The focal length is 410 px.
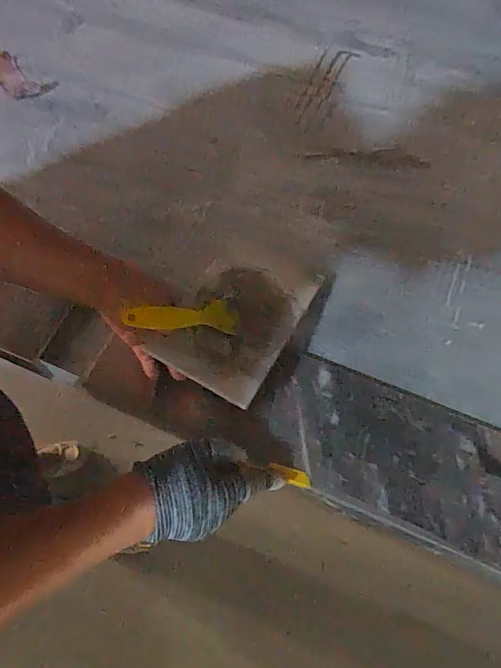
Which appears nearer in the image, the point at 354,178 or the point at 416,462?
the point at 416,462

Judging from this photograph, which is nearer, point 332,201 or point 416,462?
point 416,462

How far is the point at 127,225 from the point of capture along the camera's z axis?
55.7 cm

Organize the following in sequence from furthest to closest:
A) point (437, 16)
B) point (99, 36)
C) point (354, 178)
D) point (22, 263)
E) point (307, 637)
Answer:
point (307, 637) → point (437, 16) → point (99, 36) → point (354, 178) → point (22, 263)

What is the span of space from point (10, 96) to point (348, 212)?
1.796ft

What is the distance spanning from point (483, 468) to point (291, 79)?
0.634 m

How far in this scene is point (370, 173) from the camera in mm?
633

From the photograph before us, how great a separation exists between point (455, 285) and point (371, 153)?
0.792ft

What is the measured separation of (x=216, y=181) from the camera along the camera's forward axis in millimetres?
605

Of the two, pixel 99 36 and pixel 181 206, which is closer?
pixel 181 206

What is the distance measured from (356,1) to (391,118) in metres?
0.281

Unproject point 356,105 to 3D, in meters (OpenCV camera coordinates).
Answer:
(0.164, -0.356, 0.685)

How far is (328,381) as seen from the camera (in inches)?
18.53

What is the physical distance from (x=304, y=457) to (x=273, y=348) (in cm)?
12.0

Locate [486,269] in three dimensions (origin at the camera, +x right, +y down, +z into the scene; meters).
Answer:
(0.300, -0.080, 0.561)

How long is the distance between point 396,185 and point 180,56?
40.1 cm

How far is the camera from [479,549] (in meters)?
0.406

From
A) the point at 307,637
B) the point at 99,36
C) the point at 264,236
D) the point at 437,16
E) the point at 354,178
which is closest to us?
the point at 264,236

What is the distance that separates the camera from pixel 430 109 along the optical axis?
0.691 metres

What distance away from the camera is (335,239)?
57.4 centimetres

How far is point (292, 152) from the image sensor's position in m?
0.642

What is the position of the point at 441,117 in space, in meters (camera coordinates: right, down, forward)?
(0.291, -0.331, 0.683)

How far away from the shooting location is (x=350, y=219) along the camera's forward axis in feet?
1.925
